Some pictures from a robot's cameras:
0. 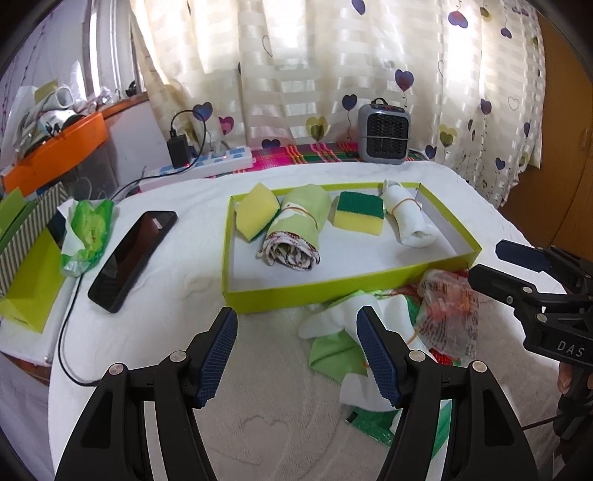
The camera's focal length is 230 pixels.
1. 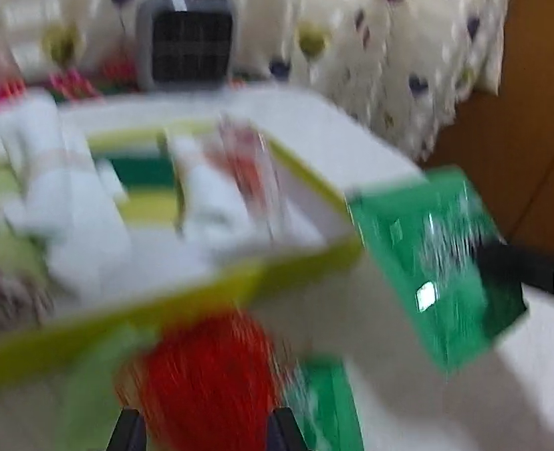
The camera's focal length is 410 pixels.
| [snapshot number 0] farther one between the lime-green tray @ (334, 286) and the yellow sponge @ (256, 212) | The yellow sponge |
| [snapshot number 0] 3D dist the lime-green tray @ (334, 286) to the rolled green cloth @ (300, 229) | 6.0 centimeters |
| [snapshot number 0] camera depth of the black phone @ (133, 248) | 24.4 centimeters |
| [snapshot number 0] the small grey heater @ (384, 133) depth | 40.4 centimeters |
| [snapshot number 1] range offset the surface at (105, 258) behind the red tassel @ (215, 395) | 3.9 centimeters |
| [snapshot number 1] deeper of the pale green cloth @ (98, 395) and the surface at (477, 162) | The surface at (477, 162) |
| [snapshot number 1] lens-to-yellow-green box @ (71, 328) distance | 14.8 centimeters |
